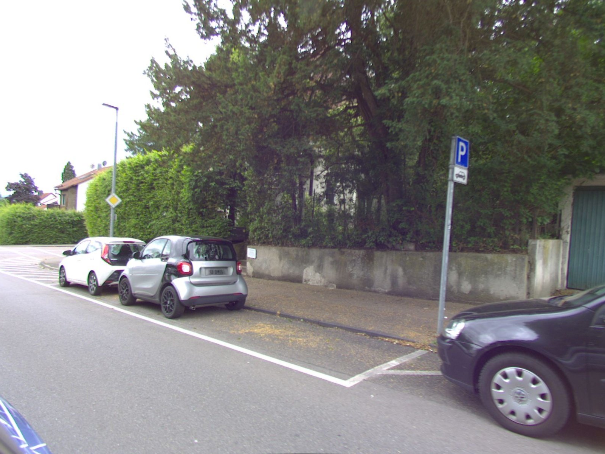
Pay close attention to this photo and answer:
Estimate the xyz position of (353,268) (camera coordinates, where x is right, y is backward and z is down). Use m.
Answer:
(1.31, -9.71, 1.04)

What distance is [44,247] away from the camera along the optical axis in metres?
36.0

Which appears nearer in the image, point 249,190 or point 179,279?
point 179,279

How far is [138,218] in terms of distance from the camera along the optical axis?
1703 centimetres

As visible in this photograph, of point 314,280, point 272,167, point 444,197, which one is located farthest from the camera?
point 314,280

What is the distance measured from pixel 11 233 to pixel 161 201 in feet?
105

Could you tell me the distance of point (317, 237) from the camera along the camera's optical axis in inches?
446

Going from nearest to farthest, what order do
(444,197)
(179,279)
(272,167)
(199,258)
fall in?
(179,279) → (199,258) → (444,197) → (272,167)

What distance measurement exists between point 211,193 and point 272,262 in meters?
3.79

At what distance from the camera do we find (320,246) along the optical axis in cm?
1051

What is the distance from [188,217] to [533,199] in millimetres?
11342

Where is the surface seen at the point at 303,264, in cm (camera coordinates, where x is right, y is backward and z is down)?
(1, -1092, 105)

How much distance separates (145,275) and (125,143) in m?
27.5

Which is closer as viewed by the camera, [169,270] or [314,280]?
[169,270]

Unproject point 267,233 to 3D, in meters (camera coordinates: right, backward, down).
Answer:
(-1.12, -12.08, 0.20)

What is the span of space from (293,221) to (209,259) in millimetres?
6749

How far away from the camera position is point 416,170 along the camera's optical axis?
27.9 feet

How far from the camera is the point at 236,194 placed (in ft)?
48.2

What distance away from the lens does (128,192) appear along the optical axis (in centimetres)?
1724

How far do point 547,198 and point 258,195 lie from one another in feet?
25.4

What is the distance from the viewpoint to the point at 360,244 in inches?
389

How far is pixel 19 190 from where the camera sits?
76826mm

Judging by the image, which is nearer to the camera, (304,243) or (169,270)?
(169,270)
